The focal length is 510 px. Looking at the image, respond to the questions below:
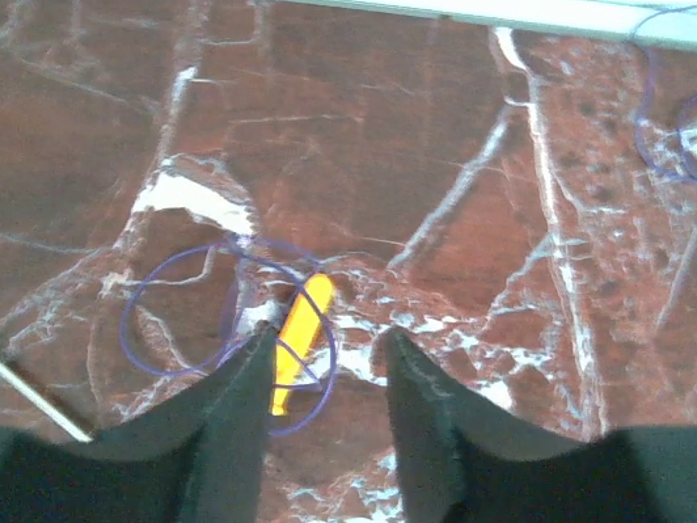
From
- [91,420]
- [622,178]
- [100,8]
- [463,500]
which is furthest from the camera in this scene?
[622,178]

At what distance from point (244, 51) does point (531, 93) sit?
0.167 m

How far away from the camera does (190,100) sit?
10.90 inches

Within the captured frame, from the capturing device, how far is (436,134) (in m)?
0.294

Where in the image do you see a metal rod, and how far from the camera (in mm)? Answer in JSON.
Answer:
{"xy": [34, 395], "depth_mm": 241}

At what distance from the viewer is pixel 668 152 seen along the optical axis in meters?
0.313

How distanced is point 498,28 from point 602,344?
0.633 feet

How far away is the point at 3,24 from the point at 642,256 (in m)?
0.377

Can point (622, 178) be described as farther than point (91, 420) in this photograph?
Yes

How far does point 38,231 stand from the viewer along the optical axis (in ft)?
0.843

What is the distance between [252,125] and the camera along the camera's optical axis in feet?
0.918

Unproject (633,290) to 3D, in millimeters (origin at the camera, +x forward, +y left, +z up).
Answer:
(298, -164, -17)

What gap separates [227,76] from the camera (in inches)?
11.07

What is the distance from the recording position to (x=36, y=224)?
0.844ft

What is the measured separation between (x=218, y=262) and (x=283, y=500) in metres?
0.127

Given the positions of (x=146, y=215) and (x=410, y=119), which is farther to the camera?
(x=410, y=119)

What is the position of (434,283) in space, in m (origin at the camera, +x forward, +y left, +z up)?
(0.282, -0.047, -0.012)

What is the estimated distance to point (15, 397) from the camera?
0.245m
